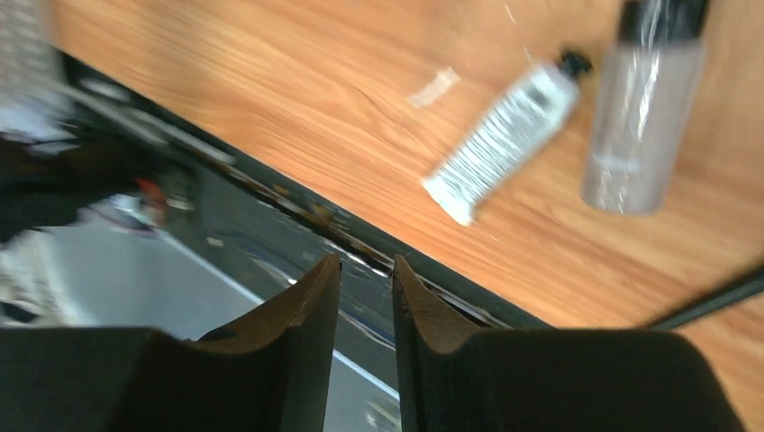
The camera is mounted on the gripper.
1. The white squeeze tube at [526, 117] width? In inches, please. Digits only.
1.3
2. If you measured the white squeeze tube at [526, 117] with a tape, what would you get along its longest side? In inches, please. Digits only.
4.4
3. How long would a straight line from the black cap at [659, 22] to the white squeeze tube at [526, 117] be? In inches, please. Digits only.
2.5
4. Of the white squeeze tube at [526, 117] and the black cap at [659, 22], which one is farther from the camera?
white squeeze tube
